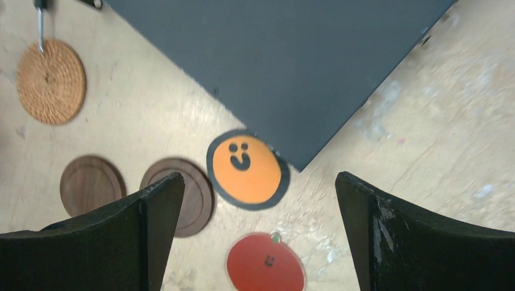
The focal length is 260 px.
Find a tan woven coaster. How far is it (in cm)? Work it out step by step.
Location: (50, 70)
Endpoints: (51, 39), (51, 124)
Apparent size = 124 - 39 = 85 px
Actual size ≈ 10.0 cm
Distance from the camera = focal length * actual size / apparent size = 260 * 10.0 / 85 = 30.6 cm
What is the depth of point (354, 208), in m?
0.121
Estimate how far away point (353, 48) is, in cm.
20.0
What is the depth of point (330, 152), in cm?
25.5
